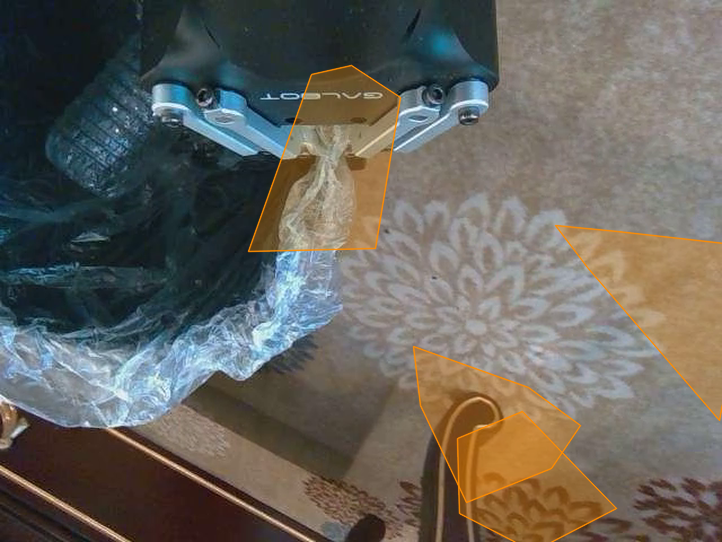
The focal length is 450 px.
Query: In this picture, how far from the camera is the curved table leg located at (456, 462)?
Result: 64.4 centimetres
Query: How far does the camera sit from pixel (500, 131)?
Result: 46.6 centimetres
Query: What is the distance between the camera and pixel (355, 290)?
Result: 69.6 centimetres
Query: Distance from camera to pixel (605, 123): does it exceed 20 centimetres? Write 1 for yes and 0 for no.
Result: 1
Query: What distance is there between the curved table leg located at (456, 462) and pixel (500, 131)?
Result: 46.3 centimetres
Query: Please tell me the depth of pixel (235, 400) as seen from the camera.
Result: 109.2 centimetres
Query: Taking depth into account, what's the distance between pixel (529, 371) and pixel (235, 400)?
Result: 72.5 centimetres
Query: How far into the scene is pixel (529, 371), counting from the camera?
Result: 66.1 centimetres
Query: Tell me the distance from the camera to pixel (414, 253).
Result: 60.8 centimetres
